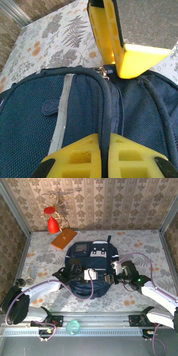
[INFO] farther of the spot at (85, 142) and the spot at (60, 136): The spot at (60, 136).
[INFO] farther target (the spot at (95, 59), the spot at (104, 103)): The spot at (95, 59).
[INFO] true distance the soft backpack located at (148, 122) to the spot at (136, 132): 1.1 centimeters.
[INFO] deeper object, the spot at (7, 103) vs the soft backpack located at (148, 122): The spot at (7, 103).
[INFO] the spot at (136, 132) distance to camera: 9.2 centimeters.
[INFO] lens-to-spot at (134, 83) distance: 11.7 centimeters.
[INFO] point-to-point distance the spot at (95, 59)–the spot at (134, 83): 24.2 centimeters.
